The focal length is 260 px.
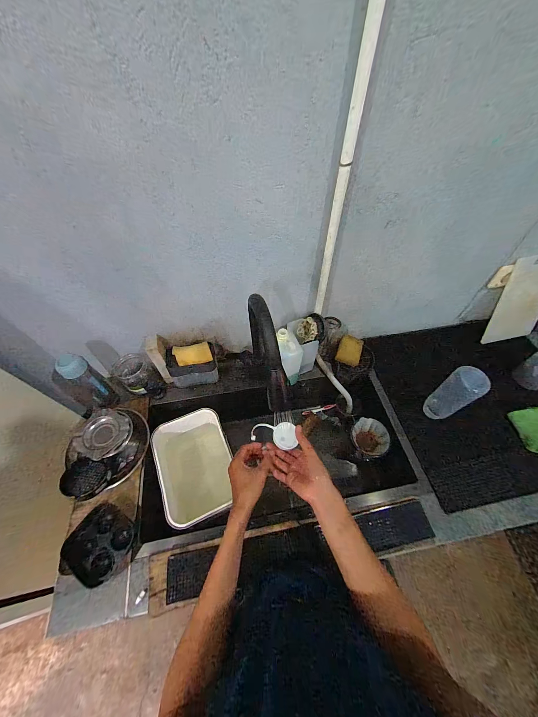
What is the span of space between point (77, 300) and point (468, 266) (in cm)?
110.4

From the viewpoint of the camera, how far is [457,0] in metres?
0.342

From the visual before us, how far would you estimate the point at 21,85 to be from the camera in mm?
335

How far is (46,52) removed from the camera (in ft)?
1.044

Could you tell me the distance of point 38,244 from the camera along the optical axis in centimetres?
52.1

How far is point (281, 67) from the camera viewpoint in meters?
0.361

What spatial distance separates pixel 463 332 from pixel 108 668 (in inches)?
83.12

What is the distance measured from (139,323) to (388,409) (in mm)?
779

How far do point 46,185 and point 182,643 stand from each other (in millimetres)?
756

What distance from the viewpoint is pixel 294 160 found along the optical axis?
0.458 meters

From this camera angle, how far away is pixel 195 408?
2.766ft

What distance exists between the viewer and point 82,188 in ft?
1.439

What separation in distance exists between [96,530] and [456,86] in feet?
3.621

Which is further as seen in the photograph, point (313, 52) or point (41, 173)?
point (41, 173)

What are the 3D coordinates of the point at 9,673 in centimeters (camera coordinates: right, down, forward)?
(-116.8, 141.8, 117.4)

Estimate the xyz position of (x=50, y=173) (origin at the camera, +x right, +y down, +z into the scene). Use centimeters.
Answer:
(-34.7, -29.4, 41.3)

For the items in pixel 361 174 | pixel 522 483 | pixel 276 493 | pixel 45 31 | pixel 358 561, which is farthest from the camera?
pixel 522 483

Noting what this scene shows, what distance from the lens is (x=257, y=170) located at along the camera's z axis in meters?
0.462

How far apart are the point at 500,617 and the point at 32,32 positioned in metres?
1.340

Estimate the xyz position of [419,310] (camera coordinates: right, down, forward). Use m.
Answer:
(0.544, -0.174, 0.941)

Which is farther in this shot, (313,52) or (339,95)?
(339,95)

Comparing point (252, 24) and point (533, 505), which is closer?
point (252, 24)

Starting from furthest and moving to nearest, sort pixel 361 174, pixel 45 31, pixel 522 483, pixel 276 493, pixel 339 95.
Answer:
1. pixel 522 483
2. pixel 276 493
3. pixel 361 174
4. pixel 339 95
5. pixel 45 31
